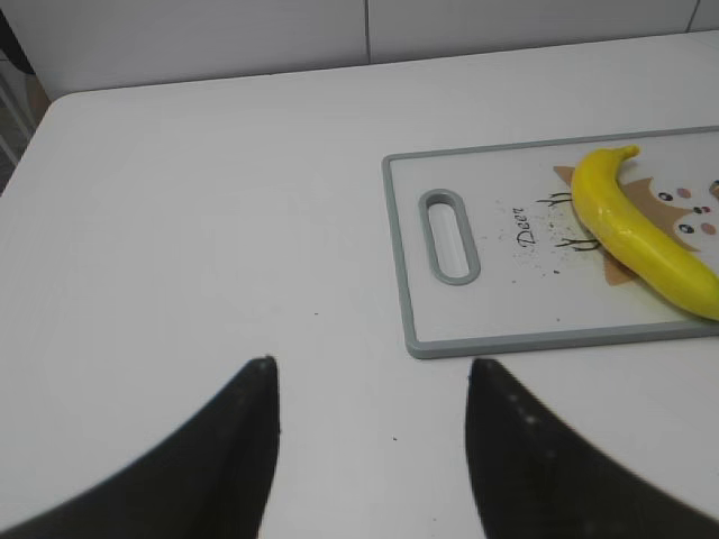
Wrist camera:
Right or left: which way to slide the gripper toward the cutting board located at (562,338)?
=> right
